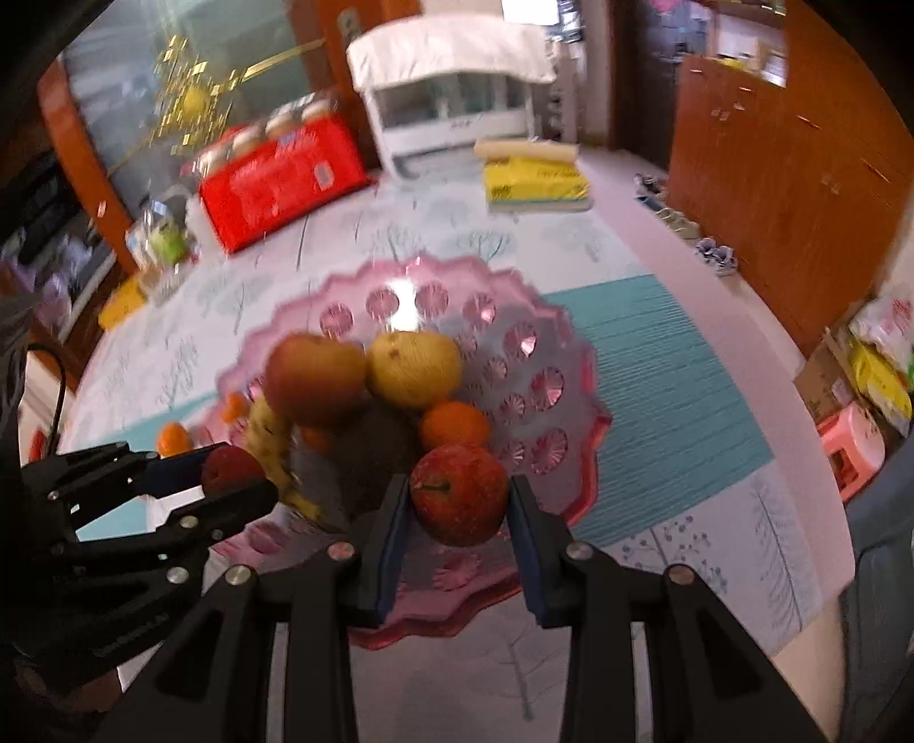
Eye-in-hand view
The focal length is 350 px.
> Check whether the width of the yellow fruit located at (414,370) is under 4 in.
Yep
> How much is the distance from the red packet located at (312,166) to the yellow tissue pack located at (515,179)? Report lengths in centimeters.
34.7 cm
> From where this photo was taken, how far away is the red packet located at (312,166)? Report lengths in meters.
0.461 m
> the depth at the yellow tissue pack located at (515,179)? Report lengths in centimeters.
37.9 cm
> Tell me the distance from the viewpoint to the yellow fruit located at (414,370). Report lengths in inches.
8.2 in
